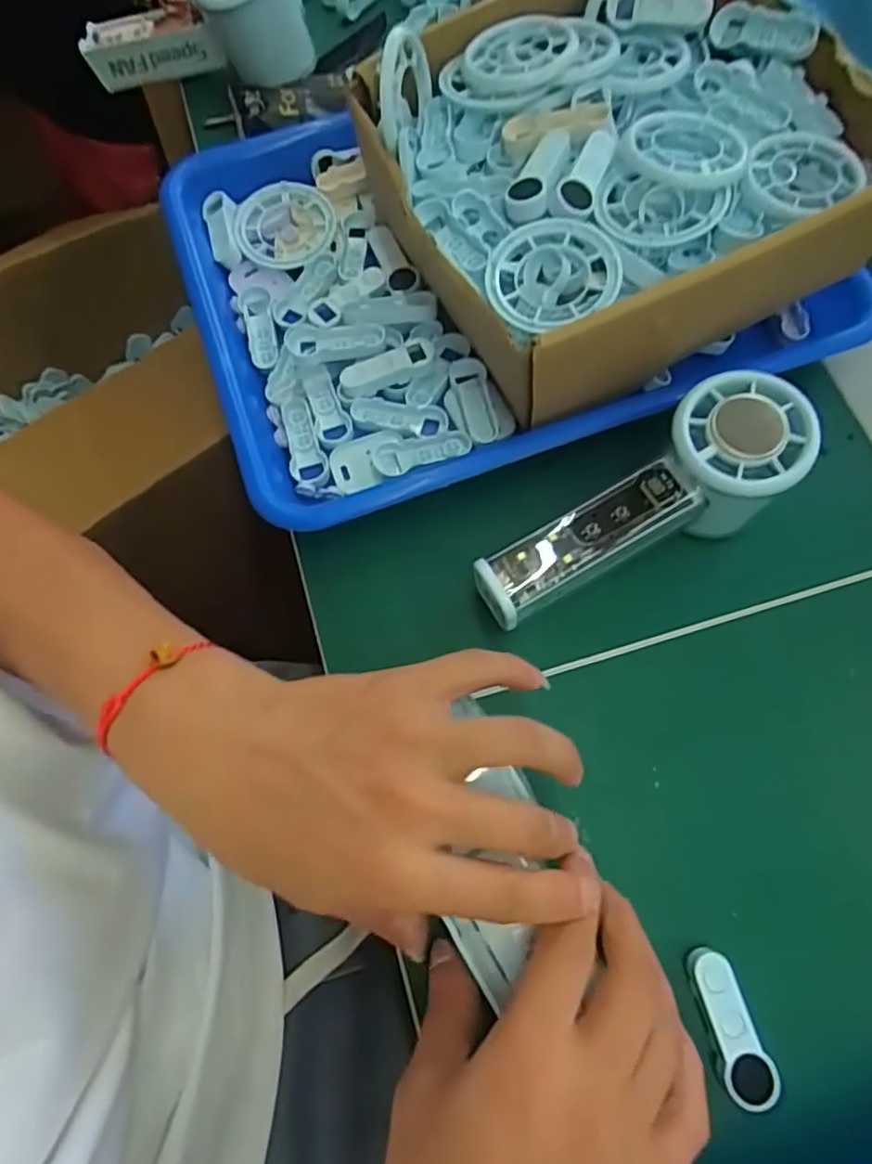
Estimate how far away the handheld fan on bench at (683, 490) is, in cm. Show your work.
Edges: (503, 629), (801, 392)
Actual size ≈ 17.3 cm
Apparent size = √((801 − 503)² + (629 − 392)²) = 381 px
Focal length ≈ 640 px
Depth = focal length × actual size / apparent size = 640 × 17.3 / 381 = 29.1 cm
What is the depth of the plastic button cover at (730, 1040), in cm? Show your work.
Edges: (693, 949), (766, 1112)
Actual size ≈ 6.7 cm
Apparent size = √((766 − 693)² + (1112 − 949)²) = 179 px
Depth = focal length × actual size / apparent size = 640 × 6.7 / 179 = 24.0 cm
